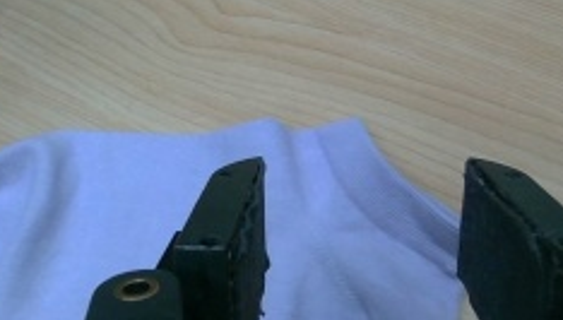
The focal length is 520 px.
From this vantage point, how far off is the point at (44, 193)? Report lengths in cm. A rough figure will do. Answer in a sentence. The estimated depth of the point at (44, 193) from the camera is 19 cm.
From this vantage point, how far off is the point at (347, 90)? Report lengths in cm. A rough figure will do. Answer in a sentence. The estimated depth of the point at (347, 90) from the camera is 20 cm.
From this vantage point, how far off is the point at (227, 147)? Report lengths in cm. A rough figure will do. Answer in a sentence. The estimated depth of the point at (227, 147) from the camera is 19 cm.
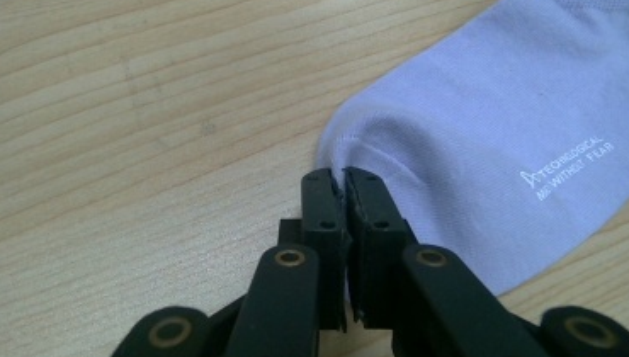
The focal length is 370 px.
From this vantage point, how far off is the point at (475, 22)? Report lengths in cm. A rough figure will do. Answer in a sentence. The estimated depth of the point at (475, 22) from the camera is 14 cm.
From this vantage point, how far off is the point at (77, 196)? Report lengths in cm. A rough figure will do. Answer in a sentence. The estimated depth of the point at (77, 196) from the camera is 11 cm.
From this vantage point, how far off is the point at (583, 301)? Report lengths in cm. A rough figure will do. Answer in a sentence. The estimated depth of the point at (583, 301) from the camera is 11 cm.
